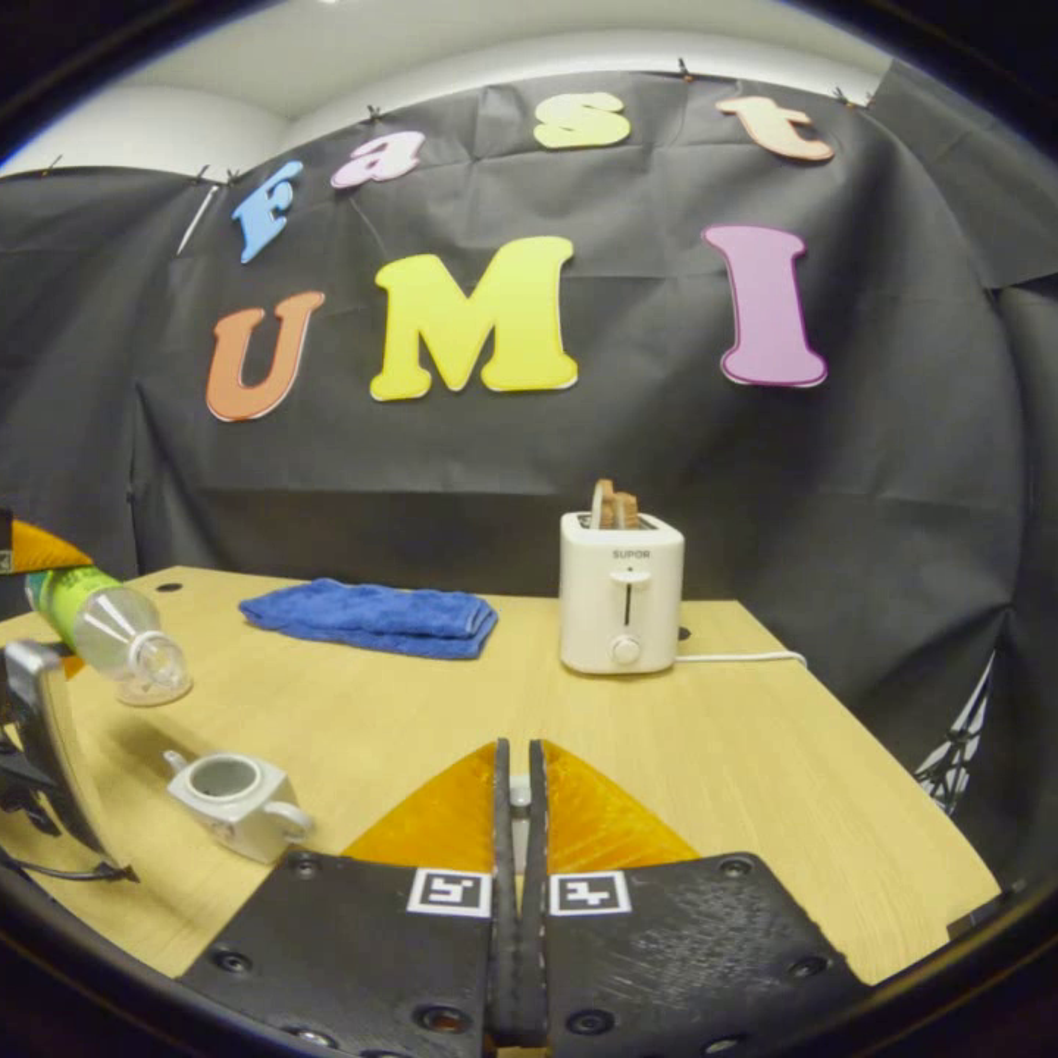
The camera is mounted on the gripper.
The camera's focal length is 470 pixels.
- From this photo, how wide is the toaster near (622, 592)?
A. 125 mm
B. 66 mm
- A
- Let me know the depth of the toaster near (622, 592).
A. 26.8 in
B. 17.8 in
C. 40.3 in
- B
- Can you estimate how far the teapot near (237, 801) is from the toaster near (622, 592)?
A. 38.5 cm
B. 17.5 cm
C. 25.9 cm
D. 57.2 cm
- A
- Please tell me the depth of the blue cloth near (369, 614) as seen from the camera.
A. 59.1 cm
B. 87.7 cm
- A
